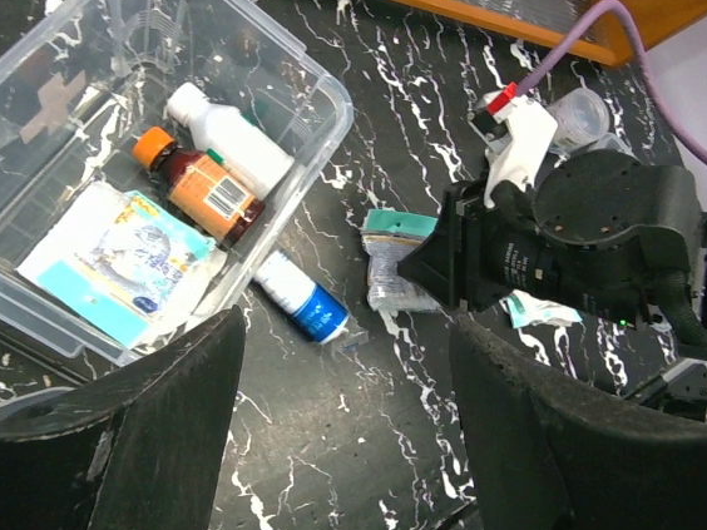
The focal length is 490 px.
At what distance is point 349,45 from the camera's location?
0.477 meters

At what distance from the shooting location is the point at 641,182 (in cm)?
23.4

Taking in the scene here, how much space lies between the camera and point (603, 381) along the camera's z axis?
0.544 metres

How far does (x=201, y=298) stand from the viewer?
1.234 feet

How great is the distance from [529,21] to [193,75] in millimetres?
425

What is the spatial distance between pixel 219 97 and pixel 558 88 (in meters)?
0.419

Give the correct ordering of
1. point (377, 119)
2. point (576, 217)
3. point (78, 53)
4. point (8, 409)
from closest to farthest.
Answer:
1. point (576, 217)
2. point (78, 53)
3. point (8, 409)
4. point (377, 119)

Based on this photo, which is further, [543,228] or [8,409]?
[8,409]

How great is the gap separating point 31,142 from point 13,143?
23 millimetres

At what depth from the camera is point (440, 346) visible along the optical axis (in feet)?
1.515

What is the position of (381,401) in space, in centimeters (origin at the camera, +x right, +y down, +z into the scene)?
(2.4, 11.8, 42.7)

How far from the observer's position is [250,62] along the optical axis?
0.338 meters

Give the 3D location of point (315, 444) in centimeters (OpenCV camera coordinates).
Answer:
(-3.1, 14.4, 39.6)

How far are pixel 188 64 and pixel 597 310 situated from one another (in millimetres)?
342

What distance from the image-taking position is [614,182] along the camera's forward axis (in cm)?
24.2

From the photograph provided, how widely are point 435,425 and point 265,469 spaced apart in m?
0.158

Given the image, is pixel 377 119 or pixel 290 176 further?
pixel 377 119

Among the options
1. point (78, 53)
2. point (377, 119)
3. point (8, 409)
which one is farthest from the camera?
point (377, 119)

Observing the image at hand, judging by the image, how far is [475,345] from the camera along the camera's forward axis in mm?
114

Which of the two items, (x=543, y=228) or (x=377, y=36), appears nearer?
(x=543, y=228)

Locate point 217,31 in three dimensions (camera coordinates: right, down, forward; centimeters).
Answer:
(-9.1, -15.6, 32.5)

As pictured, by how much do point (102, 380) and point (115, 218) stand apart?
277 millimetres

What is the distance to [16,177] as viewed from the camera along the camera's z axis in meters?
0.338
